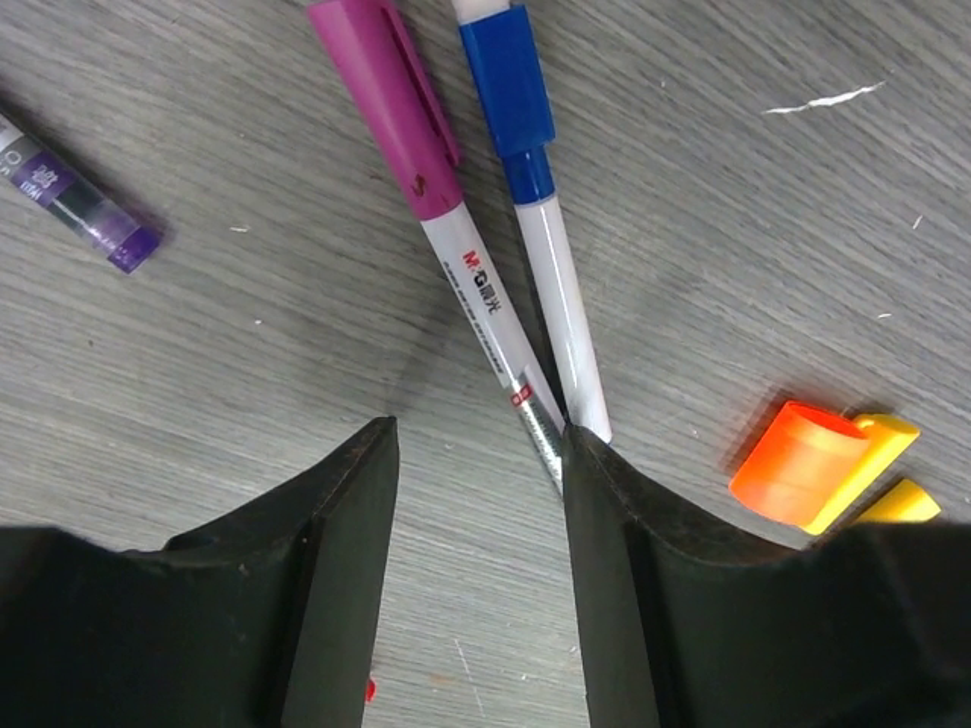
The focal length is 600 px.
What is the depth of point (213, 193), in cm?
12.2
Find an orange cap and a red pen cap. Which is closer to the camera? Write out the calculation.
Orange cap: at (810, 446), depth ~ 15.6 cm
Red pen cap: at (361, 34), depth ~ 10.3 cm
Depths: 10.3 < 15.6
Closer: red pen cap
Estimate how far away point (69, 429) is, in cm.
14.7
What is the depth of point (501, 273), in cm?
13.8
